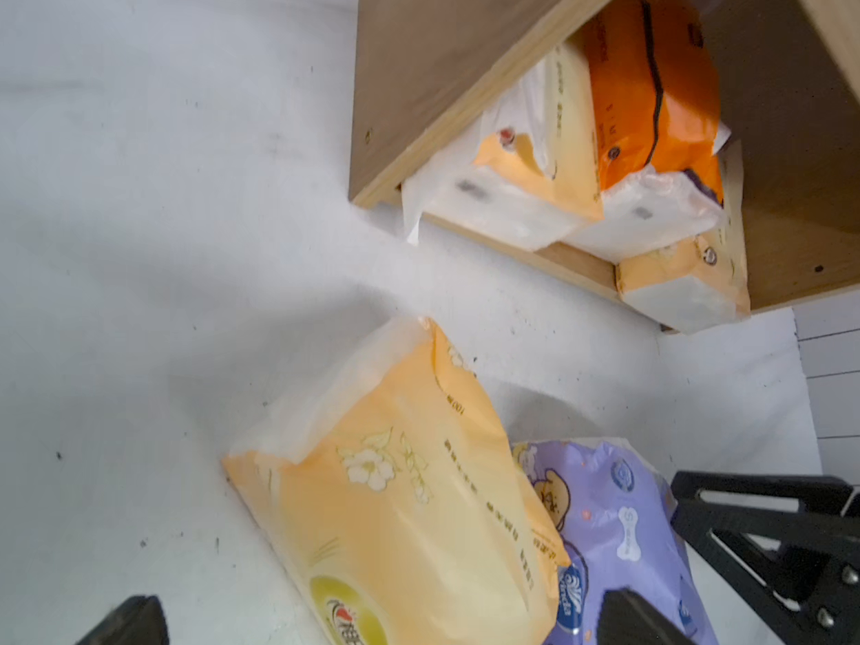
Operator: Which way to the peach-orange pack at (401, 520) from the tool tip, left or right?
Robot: Looks like right.
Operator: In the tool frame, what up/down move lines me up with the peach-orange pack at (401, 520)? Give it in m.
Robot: The gripper should go 0.021 metres down.
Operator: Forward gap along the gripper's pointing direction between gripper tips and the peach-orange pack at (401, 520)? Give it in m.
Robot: Close to 0.043 metres.
